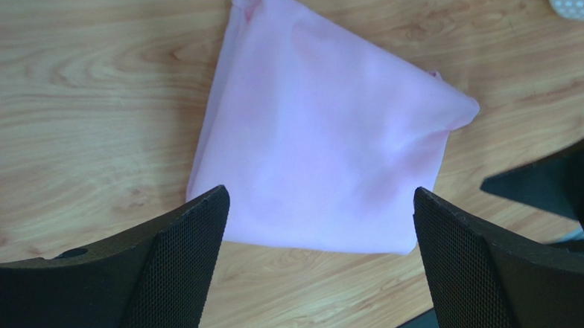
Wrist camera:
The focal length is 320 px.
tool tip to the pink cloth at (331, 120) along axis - 107 mm.
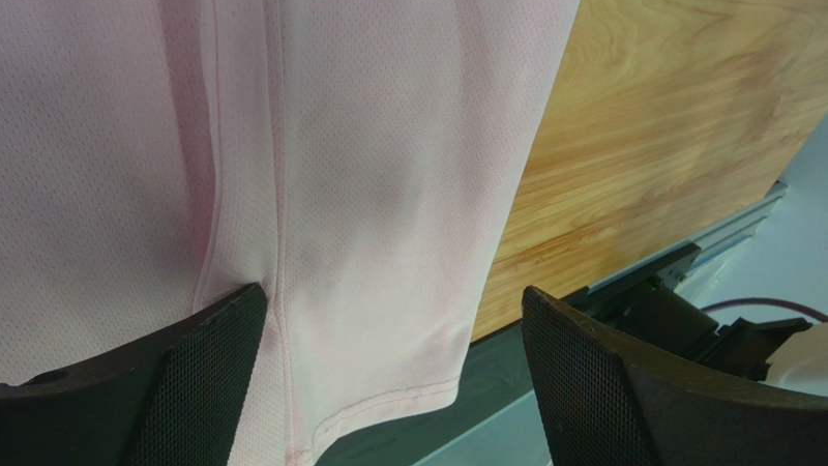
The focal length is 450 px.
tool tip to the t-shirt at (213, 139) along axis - 9 mm.
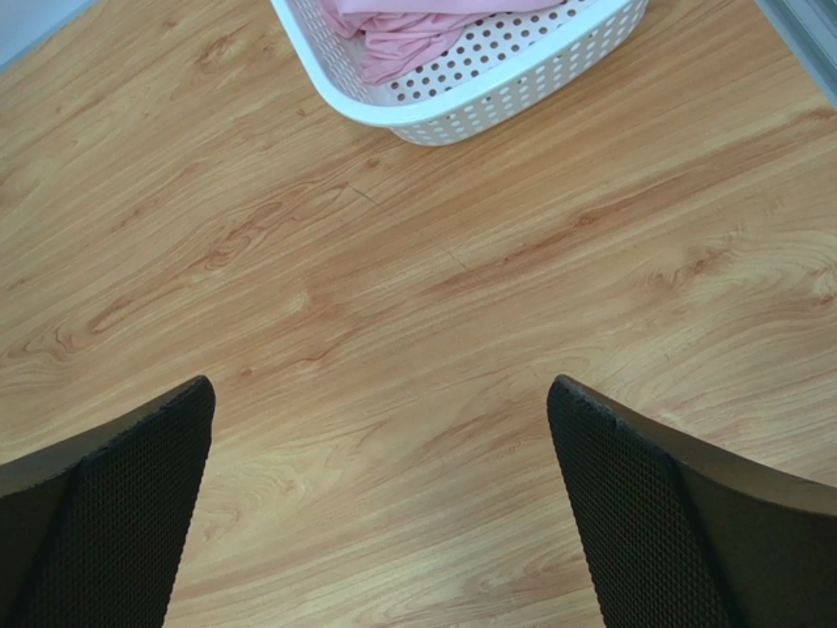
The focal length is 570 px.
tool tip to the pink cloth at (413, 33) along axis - 324 mm.
